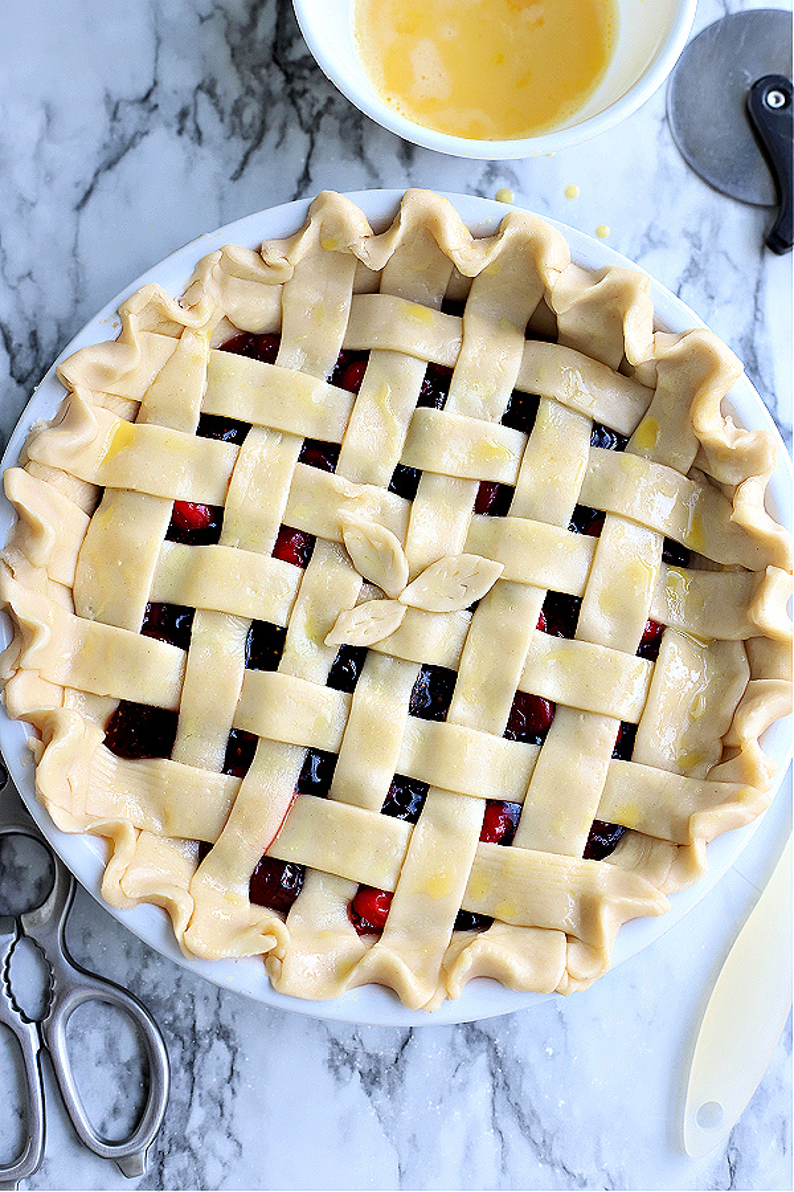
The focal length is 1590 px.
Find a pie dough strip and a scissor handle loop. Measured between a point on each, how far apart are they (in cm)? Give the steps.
Pie dough strip: pixel (424, 545), depth ≈ 51.7 cm
Scissor handle loop: pixel (66, 1076), depth ≈ 55.4 cm
Offset across the image ≈ 22.2 cm
Depth offset = 55.4 − 51.7 = 3.7 cm
Total distance = √(offset across the image² + depth offset²) = √(22.2² + 3.7²) = 22.5 cm
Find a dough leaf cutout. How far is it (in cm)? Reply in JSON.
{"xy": [453, 583], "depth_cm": 51.3}
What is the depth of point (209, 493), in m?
0.517
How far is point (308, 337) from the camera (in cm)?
52.5
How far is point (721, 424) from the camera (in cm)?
51.8
